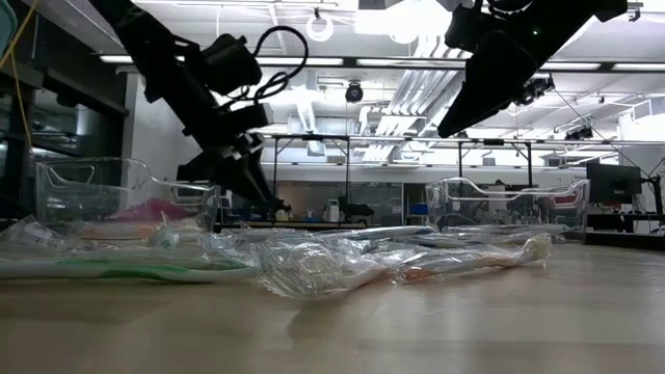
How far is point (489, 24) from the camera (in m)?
0.359
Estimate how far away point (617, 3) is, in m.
0.341
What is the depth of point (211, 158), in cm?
39.3
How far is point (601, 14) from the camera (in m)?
0.365
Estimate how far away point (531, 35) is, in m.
0.351
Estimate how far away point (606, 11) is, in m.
0.357
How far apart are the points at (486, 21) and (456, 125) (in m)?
0.112
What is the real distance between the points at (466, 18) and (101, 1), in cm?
44.3
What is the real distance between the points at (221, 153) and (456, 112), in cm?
26.9
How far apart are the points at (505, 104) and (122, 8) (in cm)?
50.9
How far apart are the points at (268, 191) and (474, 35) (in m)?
0.337
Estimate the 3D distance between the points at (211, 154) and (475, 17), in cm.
32.4
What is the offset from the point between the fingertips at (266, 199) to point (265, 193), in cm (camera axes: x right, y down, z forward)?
-0.4, -0.9, 1.4
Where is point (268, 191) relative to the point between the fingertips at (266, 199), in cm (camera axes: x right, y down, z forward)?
0.1, -1.2, 1.2
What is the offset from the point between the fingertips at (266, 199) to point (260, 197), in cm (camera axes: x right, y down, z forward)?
-0.4, -0.4, -2.3
